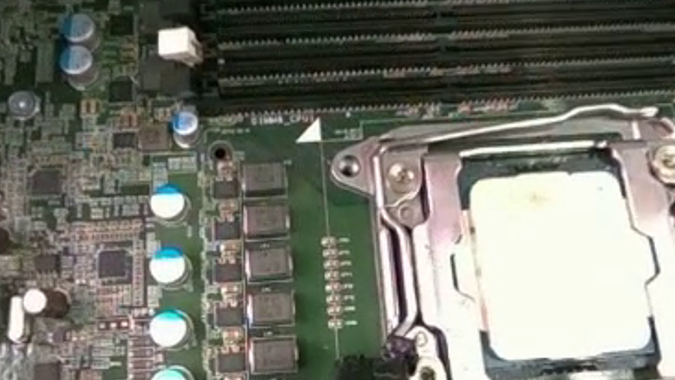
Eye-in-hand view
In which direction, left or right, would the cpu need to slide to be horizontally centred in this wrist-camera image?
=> left
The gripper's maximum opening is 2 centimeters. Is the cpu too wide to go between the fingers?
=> yes
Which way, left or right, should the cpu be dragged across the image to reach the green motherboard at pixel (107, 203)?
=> left
